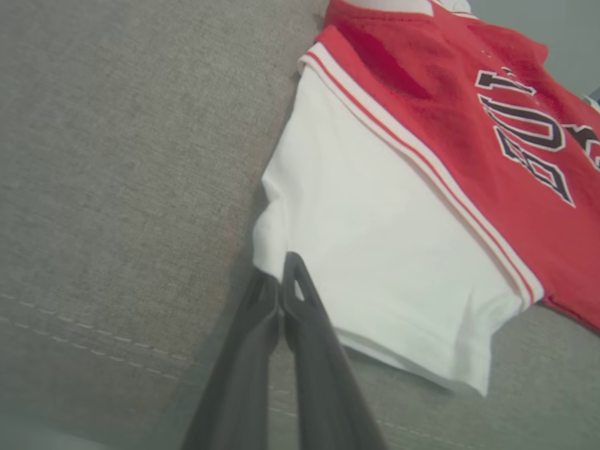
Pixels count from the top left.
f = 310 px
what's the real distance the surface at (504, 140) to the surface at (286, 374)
19.8 centimetres
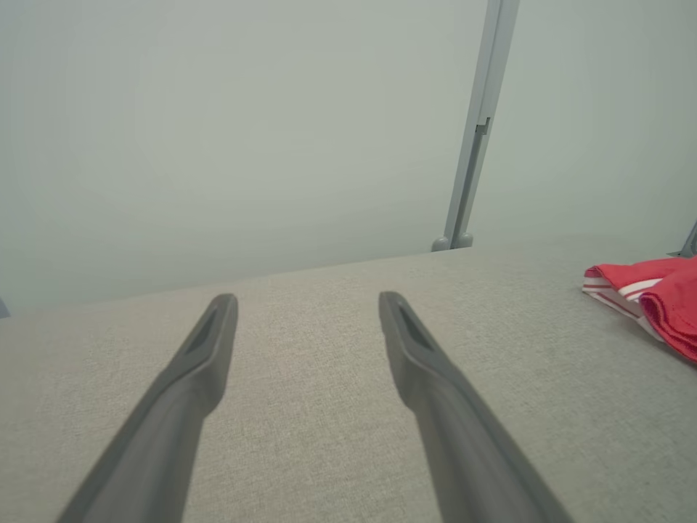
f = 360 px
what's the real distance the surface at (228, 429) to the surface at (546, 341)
28.9 centimetres
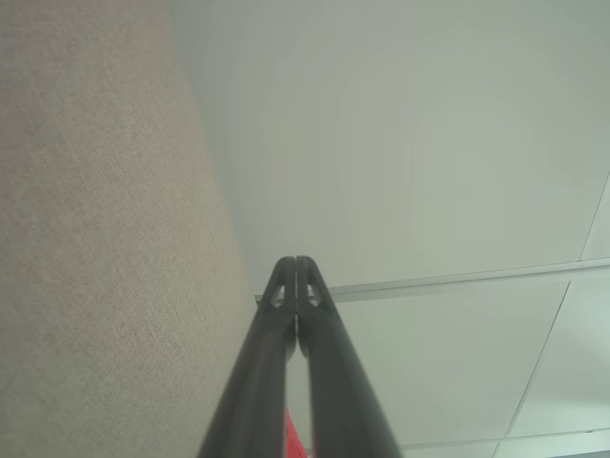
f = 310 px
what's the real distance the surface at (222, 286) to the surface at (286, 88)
35.5 centimetres
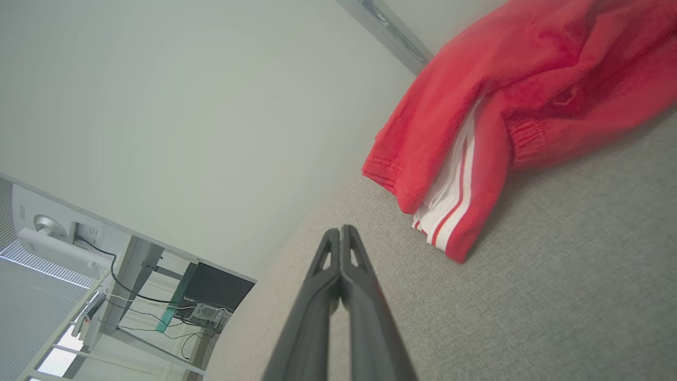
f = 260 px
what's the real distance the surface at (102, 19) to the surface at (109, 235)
79.0 centimetres
